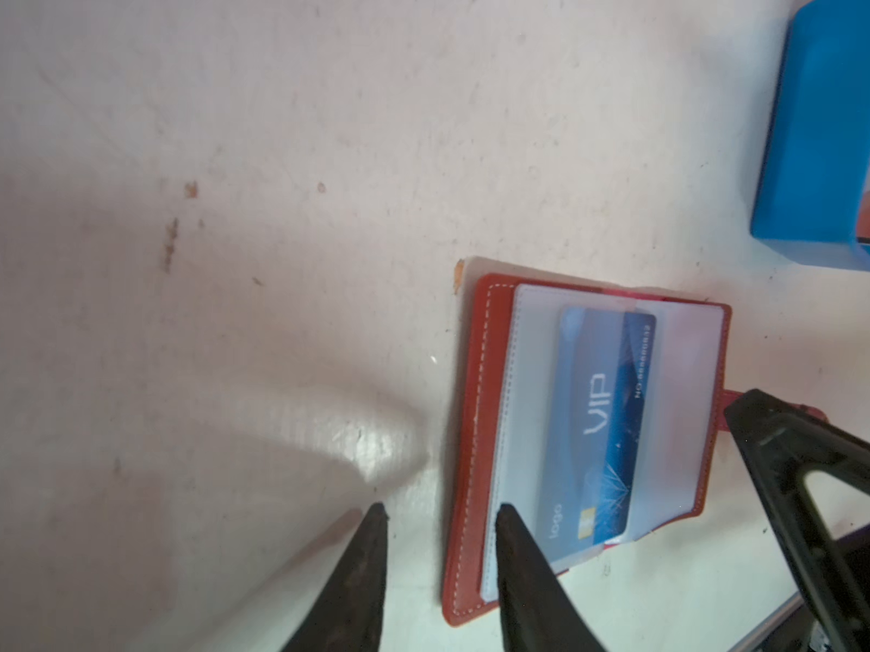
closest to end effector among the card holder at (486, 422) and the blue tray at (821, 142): The card holder.
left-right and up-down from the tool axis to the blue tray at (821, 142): Right: 18.1 cm, up: 8.1 cm.
